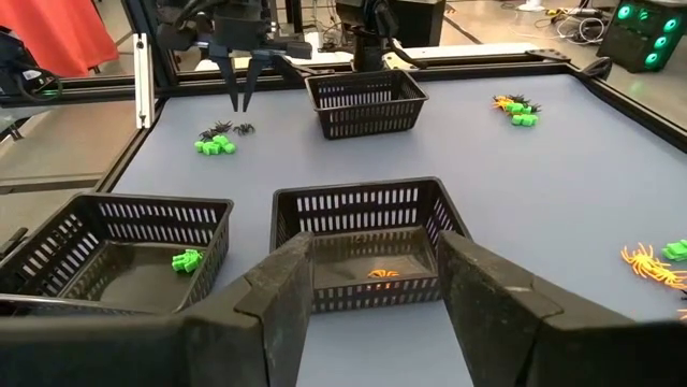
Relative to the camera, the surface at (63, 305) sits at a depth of 236 mm.
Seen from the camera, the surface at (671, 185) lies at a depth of 394 mm.
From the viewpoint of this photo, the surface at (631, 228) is 344 mm away.
